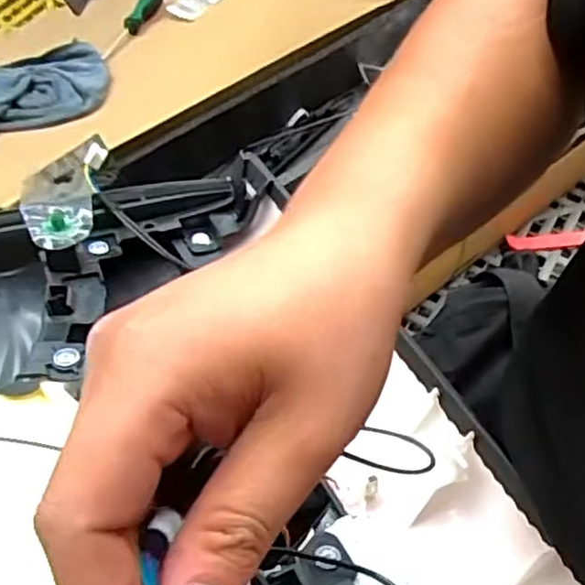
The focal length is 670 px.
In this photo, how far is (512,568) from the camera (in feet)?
1.10

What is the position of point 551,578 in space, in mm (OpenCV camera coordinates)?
(136, 150, 324)

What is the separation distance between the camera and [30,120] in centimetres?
120.2

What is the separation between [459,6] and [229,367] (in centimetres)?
23.1

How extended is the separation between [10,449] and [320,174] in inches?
8.66

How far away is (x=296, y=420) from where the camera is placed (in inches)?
7.03

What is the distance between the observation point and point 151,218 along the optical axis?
538 millimetres

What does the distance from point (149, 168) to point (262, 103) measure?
21.0 cm

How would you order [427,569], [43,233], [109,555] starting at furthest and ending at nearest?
[43,233]
[427,569]
[109,555]

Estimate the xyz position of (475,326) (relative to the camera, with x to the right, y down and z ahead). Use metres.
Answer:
(0.129, 0.024, 0.460)

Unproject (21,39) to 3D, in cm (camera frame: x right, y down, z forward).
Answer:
(-48.9, -45.2, 137.0)

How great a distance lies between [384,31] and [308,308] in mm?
1099

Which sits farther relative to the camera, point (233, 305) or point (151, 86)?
point (151, 86)

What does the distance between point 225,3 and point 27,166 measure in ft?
1.69

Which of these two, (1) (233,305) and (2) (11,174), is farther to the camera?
(2) (11,174)

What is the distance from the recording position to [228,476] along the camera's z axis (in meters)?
0.18

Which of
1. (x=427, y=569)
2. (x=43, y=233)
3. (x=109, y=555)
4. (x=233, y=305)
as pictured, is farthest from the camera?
(x=43, y=233)

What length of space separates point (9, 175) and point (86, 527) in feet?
3.76

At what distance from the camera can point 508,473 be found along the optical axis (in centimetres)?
34.8

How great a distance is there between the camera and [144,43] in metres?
1.35

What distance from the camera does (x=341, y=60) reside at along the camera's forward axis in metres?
1.16

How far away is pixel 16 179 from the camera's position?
3.919 feet

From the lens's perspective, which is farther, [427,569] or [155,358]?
[427,569]
